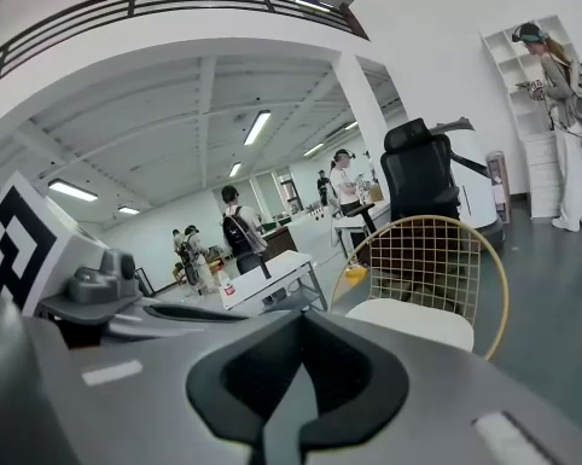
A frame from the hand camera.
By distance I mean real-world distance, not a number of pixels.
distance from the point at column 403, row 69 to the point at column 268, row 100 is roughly 2.0 m
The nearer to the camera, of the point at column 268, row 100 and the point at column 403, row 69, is the point at column 403, row 69.
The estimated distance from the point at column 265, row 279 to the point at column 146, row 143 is 2.7 m.
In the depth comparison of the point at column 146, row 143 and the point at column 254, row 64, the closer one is the point at column 254, row 64.
